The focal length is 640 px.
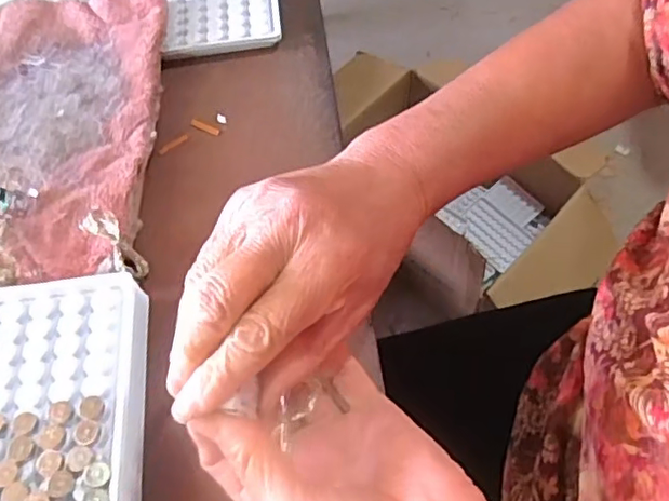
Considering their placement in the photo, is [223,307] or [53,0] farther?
[53,0]

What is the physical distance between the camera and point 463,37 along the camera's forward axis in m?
1.449

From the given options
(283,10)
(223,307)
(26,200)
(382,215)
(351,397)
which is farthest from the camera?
(283,10)

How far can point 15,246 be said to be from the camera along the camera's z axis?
391 mm

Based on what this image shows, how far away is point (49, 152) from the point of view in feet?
1.384

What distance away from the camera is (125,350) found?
1.102ft

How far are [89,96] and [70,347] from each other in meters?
0.187

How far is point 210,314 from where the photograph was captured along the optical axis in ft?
0.767

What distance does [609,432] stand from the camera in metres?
0.289

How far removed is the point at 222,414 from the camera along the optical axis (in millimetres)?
250

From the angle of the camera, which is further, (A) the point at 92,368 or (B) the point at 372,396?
(A) the point at 92,368

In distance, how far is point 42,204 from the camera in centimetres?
40.0

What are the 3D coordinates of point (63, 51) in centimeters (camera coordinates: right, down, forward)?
(-19.4, -14.4, 46.6)

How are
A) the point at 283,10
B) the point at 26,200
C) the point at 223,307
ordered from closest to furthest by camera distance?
the point at 223,307 < the point at 26,200 < the point at 283,10

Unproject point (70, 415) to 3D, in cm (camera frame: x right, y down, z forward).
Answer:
(-12.5, 7.8, 31.6)

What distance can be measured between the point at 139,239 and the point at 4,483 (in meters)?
0.149

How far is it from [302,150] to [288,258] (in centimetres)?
20.1

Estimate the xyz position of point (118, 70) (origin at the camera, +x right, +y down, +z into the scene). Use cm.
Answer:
(-14.9, -12.5, 44.6)

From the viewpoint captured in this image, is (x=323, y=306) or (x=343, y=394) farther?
(x=343, y=394)

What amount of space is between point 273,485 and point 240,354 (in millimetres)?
49

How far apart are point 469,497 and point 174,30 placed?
1.250ft

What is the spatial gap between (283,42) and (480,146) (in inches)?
8.29

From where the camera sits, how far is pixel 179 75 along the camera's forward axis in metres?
0.463
